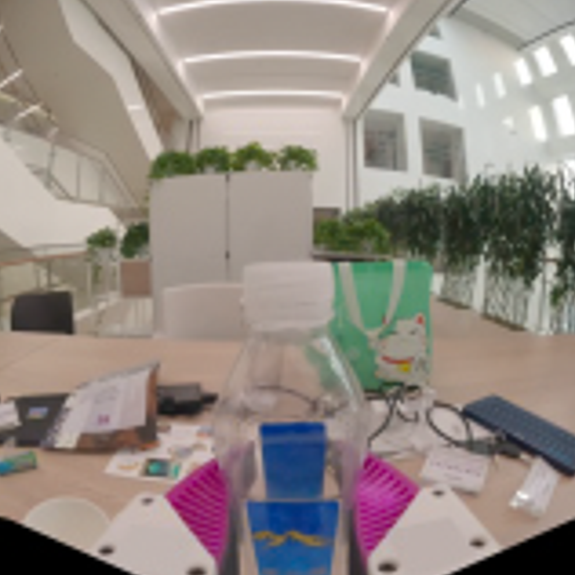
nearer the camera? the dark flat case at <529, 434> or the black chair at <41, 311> dark flat case
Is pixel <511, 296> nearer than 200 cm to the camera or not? no
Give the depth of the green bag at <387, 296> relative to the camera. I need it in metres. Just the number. 0.579
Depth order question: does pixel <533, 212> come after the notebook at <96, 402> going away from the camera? yes
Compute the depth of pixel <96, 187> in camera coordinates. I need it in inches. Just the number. 181.1
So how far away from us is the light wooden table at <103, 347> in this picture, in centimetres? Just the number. 87.0
